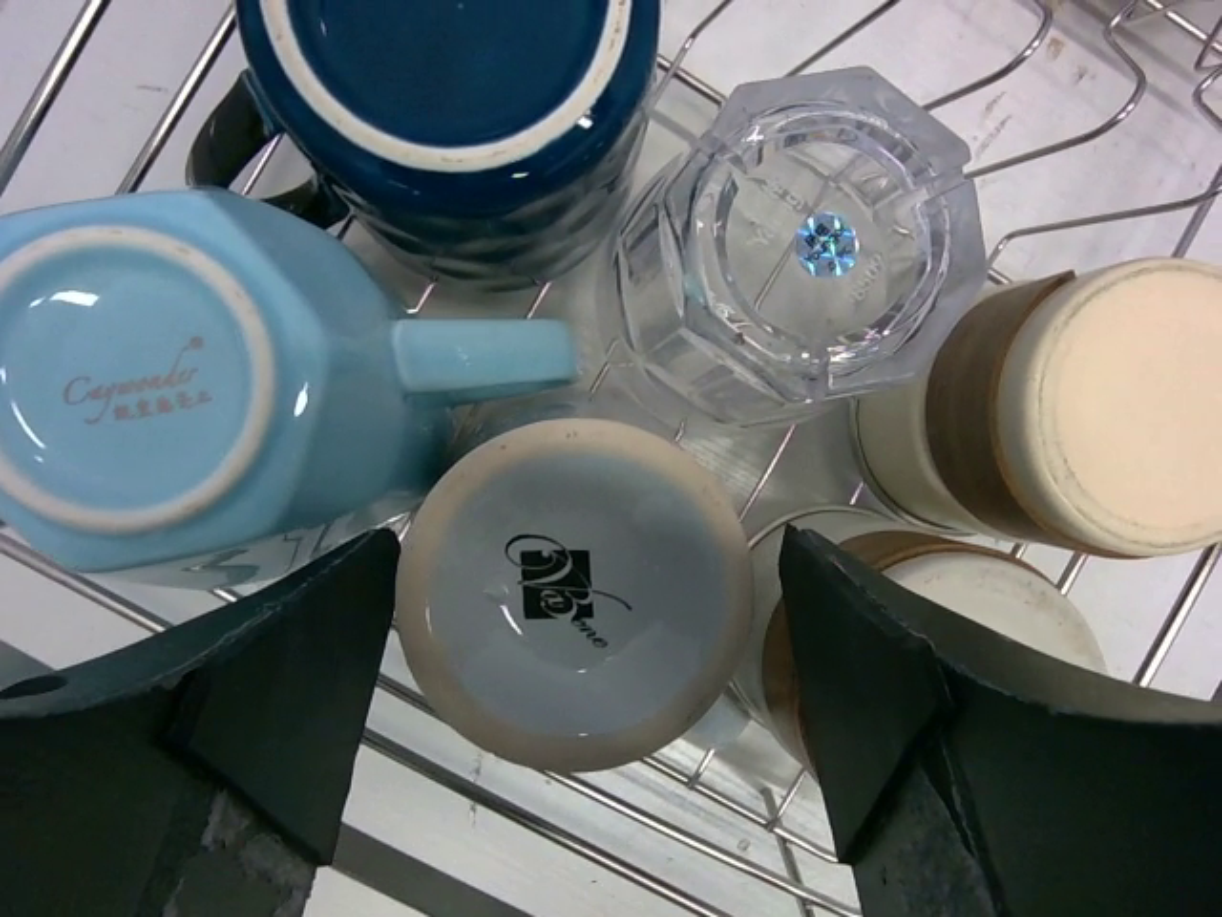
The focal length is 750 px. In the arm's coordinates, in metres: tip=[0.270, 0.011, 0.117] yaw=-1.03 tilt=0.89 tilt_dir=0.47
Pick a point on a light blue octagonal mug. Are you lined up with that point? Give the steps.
Light blue octagonal mug: at (163, 381)
Spot straight below the gripper: (582, 587)
Gap right in the image ≈ -0.066 m
Gap up in the image ≈ 0.035 m
Image right, in the arm's axes = (cos(yaw), sin(yaw)) = (cos(-1.03), sin(-1.03)) = (0.515, -0.857)
Image up, in the arm's axes = (-sin(yaw), cos(yaw)) = (0.857, 0.515)
Move = gap right * image right + gap up * image up = -0.066 * (0.515, -0.857) + 0.035 * (0.857, 0.515) = (-0.004, 0.075) m
New position = tip + move = (0.270, 0.011) + (-0.004, 0.075) = (0.266, 0.086) m
Distance to move = sqrt((-0.004)^2 + 0.075^2) = 0.075 m
Lined up (within 0.02 m)? 0.075 >= 0.02, so no
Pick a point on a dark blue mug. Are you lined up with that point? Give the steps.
Dark blue mug: at (447, 85)
Spot straight below the gripper: (582, 587)
Gap right in the image ≈ -0.027 m
Gap up in the image ≈ 0.095 m
Image right, in the arm's axes = (cos(yaw), sin(yaw)) = (cos(-1.03), sin(-1.03)) = (0.515, -0.857)
Image up, in the arm's axes = (-sin(yaw), cos(yaw)) = (0.857, 0.515)
Move = gap right * image right + gap up * image up = -0.027 * (0.515, -0.857) + 0.095 * (0.857, 0.515) = (0.068, 0.072) m
New position = tip + move = (0.270, 0.011) + (0.068, 0.072) = (0.338, 0.083) m
Distance to move = sqrt(0.068^2 + 0.072^2) = 0.099 m
Lined up (within 0.02 m)? 0.099 >= 0.02, so no
